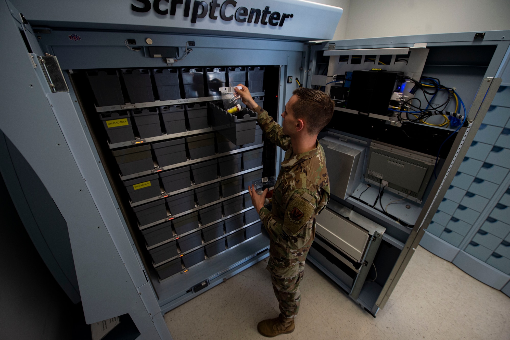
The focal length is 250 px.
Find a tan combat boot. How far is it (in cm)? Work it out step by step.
Location: (276, 326)
Endpoints: (257, 329), (293, 323)
Apparent size = √((293 − 257)² + (329 − 323)²) = 36 px
True size ≈ 28.8 cm
Depth = focal length × true size / apparent size = 250 × 28.8 / 36 = 200.0 cm
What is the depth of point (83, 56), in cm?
132.9
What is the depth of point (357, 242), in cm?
198.8
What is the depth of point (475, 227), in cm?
237.0
